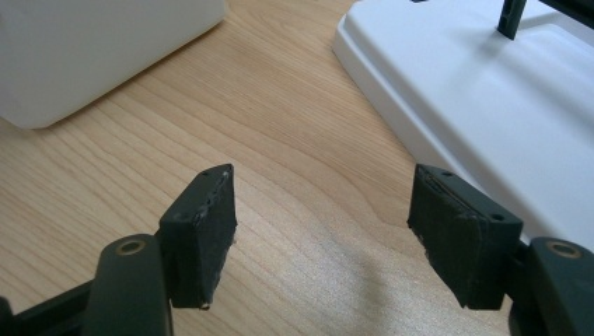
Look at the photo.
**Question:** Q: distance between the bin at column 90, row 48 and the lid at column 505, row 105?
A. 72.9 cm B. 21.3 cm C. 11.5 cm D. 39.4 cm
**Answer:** B. 21.3 cm

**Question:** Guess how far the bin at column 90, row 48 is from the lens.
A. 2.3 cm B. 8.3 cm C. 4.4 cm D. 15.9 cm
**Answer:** D. 15.9 cm

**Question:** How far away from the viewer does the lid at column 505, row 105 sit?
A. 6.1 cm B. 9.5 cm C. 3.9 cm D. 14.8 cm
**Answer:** D. 14.8 cm

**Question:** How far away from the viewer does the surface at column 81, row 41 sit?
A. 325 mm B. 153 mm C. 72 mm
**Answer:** B. 153 mm

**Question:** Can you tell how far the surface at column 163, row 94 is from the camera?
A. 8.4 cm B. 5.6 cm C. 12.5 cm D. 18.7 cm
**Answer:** D. 18.7 cm

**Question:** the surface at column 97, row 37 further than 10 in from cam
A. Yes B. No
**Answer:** B. No

